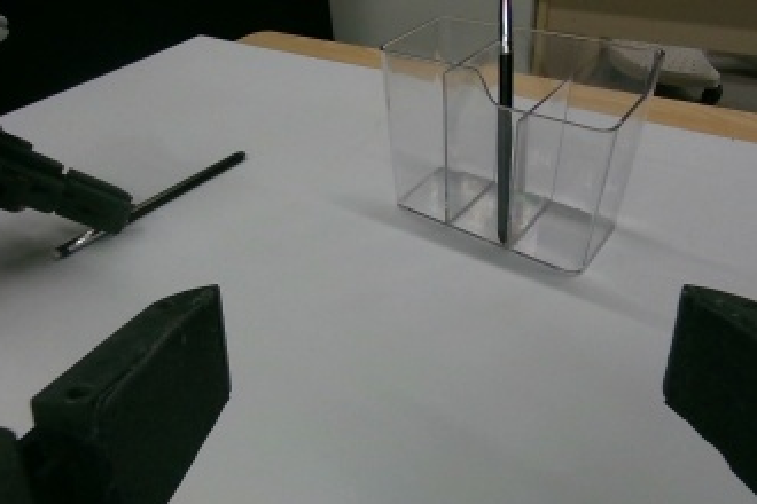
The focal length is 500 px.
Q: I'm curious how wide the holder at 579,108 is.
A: Roughly 12.9 centimeters.
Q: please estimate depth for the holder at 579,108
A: Estimated at 26.5 centimeters.
